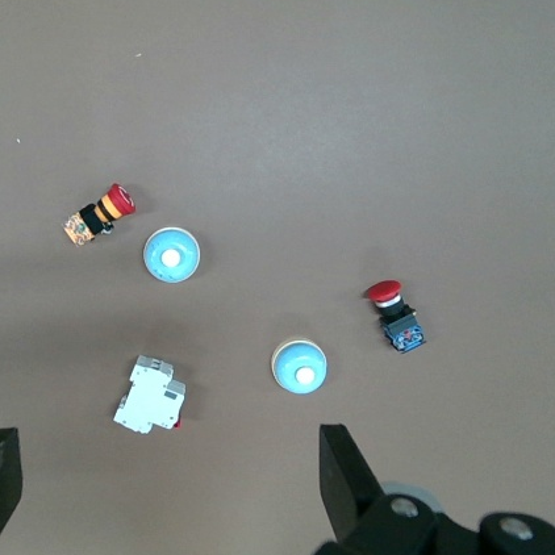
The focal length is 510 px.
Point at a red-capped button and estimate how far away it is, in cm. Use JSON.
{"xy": [386, 291], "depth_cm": 56.7}
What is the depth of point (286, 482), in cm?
62.7
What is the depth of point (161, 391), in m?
0.576
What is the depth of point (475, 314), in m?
0.595
